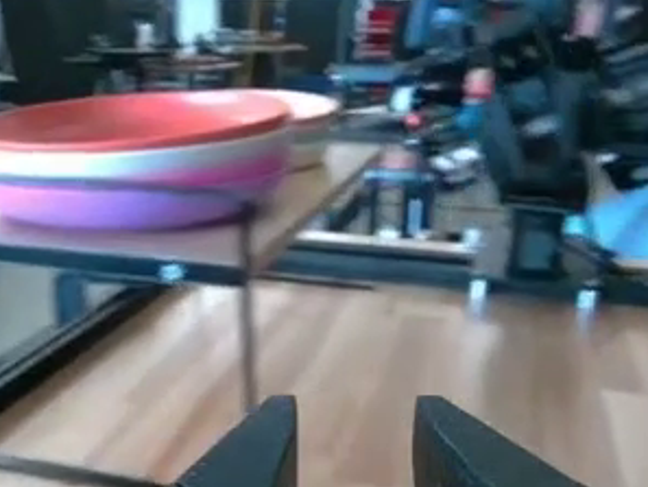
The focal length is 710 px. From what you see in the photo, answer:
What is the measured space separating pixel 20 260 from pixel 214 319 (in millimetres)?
312

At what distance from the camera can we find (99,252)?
351 mm

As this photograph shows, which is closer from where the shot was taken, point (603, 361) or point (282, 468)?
point (282, 468)

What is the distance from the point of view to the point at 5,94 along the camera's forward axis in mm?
5168

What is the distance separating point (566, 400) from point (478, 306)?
198 millimetres

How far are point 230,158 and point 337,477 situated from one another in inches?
7.84

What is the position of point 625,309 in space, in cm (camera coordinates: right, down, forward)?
(30.0, 6.6, 71.0)

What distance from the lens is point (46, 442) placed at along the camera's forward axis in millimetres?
449

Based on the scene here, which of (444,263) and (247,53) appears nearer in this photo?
(444,263)

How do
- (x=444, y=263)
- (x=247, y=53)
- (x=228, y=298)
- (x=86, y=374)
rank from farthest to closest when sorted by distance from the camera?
1. (x=247, y=53)
2. (x=444, y=263)
3. (x=228, y=298)
4. (x=86, y=374)

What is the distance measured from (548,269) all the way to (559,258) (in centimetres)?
1.5

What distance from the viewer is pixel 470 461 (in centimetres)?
8.0

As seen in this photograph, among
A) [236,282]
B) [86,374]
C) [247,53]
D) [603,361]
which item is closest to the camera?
[236,282]

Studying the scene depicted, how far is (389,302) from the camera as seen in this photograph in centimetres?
71.9

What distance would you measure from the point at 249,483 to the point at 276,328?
0.579m

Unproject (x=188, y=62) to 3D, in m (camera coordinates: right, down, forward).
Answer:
(-1.011, -1.337, 5.344)

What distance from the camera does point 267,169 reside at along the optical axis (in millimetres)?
407

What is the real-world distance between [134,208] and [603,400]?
1.212 feet

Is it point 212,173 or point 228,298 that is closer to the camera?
point 212,173

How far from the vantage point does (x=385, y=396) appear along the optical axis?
52.1 cm

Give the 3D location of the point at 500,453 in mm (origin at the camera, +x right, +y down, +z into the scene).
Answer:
(21, 25, 82)

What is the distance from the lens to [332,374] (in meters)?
0.557

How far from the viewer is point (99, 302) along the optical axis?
68.7 centimetres
